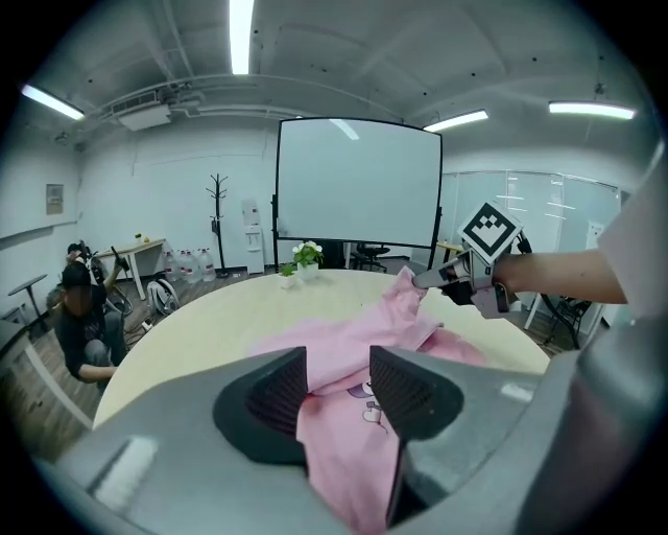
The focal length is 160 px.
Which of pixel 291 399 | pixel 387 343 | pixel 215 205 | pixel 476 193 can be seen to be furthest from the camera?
pixel 476 193

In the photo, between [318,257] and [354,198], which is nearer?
[318,257]

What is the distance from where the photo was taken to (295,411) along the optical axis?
9.0 cm

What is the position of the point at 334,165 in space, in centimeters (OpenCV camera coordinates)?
(-1.3, -70.6, 94.8)

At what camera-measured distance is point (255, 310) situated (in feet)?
1.266

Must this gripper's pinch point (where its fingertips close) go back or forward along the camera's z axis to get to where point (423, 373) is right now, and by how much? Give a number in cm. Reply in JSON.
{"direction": "back", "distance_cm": 4.4}

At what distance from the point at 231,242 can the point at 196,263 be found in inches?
27.05

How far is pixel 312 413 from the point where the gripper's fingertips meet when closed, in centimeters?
13.7

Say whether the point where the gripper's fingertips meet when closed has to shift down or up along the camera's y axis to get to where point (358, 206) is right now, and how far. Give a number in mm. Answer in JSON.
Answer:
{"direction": "up", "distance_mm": 495}

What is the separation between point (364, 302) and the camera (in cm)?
46.8

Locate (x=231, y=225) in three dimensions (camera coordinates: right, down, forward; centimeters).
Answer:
(-179.7, -77.5, 235.2)

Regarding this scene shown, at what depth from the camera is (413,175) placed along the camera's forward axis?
0.943 metres

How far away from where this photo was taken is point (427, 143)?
2.806ft

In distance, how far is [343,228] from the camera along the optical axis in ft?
3.576

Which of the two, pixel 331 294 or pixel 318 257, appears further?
pixel 318 257

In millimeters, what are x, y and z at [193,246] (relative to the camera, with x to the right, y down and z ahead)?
(-2468, -423, 2164)

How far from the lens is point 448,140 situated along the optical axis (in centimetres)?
262.6

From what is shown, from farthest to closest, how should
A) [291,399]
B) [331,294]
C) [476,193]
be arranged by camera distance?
[476,193] > [331,294] > [291,399]

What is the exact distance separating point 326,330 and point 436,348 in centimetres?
22.8

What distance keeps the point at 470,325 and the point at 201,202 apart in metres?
3.377

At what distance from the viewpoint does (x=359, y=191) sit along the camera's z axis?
100.3 centimetres

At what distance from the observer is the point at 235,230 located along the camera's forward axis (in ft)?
7.891

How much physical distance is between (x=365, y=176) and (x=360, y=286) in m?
0.805

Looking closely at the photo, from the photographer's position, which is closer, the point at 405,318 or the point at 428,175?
the point at 405,318

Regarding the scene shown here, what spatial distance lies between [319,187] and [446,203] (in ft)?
11.597

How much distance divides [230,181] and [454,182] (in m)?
4.522

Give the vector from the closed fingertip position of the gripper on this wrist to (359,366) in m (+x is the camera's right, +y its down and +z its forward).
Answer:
(0.028, 0.097, 0.114)
